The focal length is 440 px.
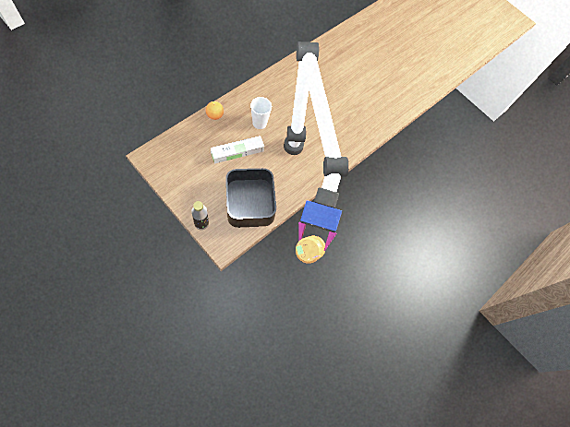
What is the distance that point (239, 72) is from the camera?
2.589 meters

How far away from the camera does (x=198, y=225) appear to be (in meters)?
1.490

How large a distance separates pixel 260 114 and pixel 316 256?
0.649 metres

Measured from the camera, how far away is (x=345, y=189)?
2360 mm

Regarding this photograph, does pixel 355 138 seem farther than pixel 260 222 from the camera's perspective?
Yes

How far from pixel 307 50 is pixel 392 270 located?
4.145 feet

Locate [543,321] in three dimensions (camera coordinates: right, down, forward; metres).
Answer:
(1.081, 0.452, 1.835)

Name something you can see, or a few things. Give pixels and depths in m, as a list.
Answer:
- jar [309,249]: 1.212 m
- box [236,149]: 1.623 m
- bottle [200,216]: 1.423 m
- bin [250,197]: 1.593 m

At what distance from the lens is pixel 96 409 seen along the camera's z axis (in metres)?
1.836

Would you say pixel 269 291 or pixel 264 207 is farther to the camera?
pixel 269 291

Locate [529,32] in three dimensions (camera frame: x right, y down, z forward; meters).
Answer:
(1.207, -0.893, 2.160)

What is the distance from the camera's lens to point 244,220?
58.78 inches

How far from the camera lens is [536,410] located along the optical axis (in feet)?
6.621

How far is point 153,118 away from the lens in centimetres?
240.6

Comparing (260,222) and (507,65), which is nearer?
(260,222)

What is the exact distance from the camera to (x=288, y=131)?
1585 mm

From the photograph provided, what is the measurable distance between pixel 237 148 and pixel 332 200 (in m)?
0.532

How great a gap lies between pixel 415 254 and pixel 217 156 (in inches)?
47.19
